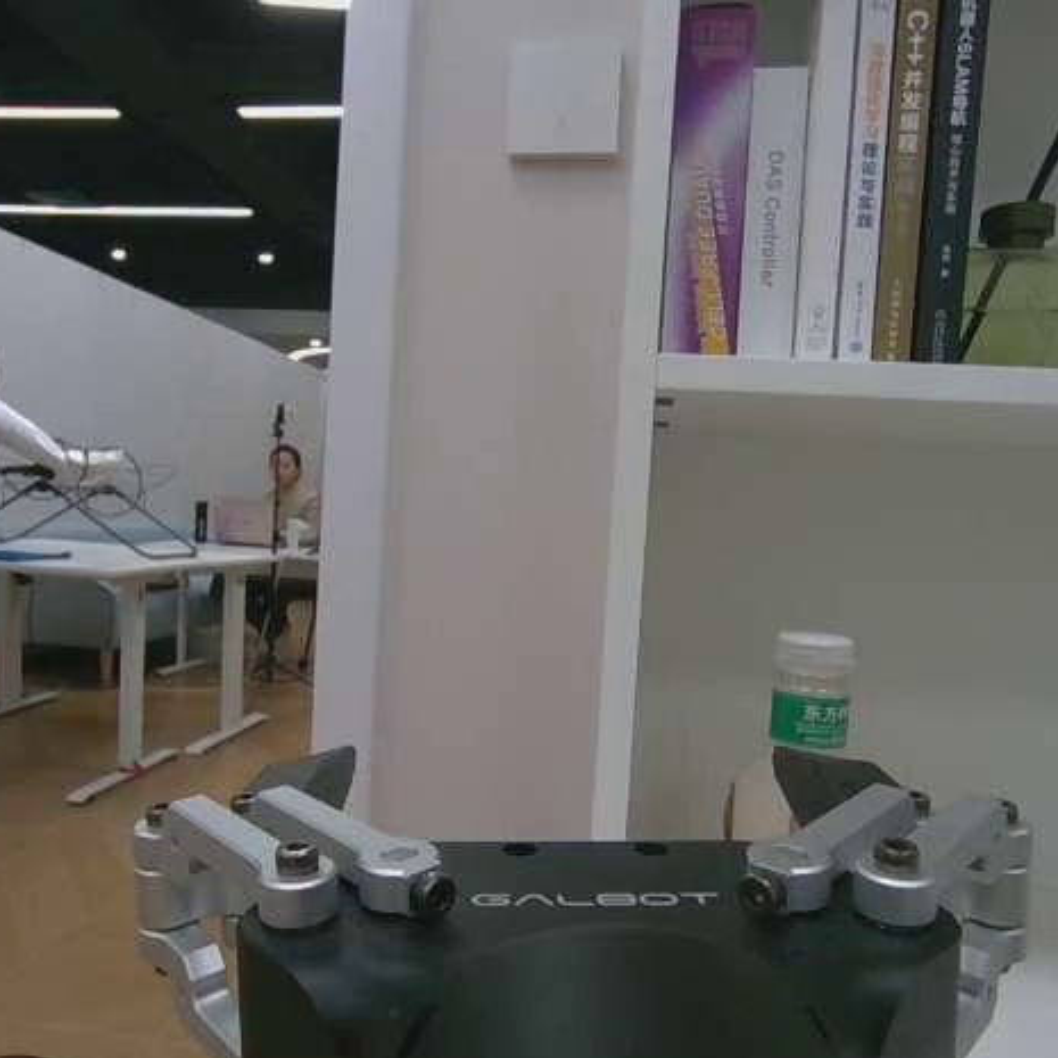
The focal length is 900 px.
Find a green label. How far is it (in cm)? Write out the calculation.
Pixel: (813, 722)
Opposite edges: (772, 718), (847, 725)
Span in the image = sqrt((847 - 772)^2 + (725 - 718)^2) = 75 px
True span: about 3.9 cm
Distance from the camera = focal length * true span / span in the image = 900 * 3.9 / 75 = 46.8 cm
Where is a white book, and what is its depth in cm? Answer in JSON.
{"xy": [781, 89], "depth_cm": 49.2}
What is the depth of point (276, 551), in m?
4.259
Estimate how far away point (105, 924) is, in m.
2.042
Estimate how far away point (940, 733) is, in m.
0.671
